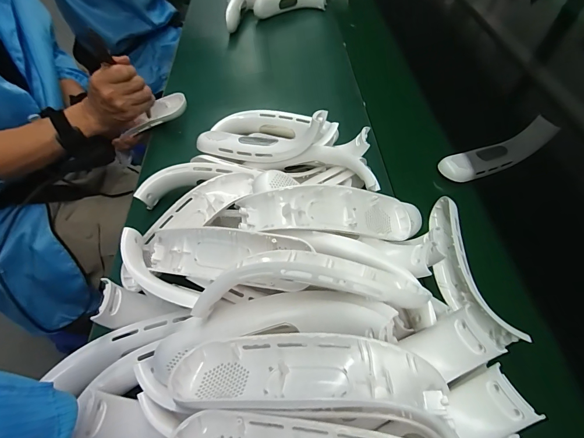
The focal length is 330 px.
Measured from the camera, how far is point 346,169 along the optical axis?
1.496ft

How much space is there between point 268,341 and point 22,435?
0.16 meters

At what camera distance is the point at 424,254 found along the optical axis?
33.1cm

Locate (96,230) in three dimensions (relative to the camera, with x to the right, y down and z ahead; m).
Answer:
(-0.378, 0.022, 0.637)

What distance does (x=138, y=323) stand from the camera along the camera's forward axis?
0.33 m

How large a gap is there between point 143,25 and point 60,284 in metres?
0.84

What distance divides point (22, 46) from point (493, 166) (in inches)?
33.45

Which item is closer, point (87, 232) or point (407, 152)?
point (87, 232)

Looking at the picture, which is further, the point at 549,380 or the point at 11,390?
the point at 549,380

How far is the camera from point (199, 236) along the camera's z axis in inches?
13.47

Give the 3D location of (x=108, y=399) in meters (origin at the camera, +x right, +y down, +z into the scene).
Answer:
(-0.156, 0.154, 0.280)

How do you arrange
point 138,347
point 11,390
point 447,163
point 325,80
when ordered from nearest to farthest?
point 11,390 < point 138,347 < point 447,163 < point 325,80

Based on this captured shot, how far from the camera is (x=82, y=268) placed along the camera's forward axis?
659 millimetres

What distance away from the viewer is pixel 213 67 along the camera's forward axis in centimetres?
76.0

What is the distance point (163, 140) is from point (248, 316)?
414 millimetres

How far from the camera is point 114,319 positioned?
1.077 ft

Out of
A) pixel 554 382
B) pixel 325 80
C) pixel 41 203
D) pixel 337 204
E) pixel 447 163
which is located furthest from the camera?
pixel 554 382

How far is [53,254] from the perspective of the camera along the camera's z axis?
62.8 cm

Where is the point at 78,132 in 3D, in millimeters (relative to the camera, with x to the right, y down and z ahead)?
(-343, -139, 529)

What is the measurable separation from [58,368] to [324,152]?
365 mm

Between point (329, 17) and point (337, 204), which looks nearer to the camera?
point (337, 204)

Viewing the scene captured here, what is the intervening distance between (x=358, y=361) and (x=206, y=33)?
2.733ft

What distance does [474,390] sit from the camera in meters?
0.25
